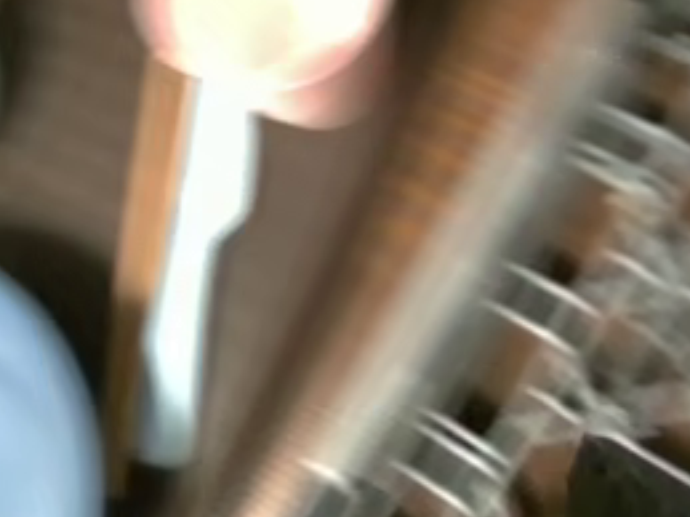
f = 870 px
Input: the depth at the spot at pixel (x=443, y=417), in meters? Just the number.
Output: 0.33
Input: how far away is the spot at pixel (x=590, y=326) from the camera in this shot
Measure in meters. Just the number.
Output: 0.33
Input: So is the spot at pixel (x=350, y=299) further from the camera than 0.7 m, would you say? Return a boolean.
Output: False
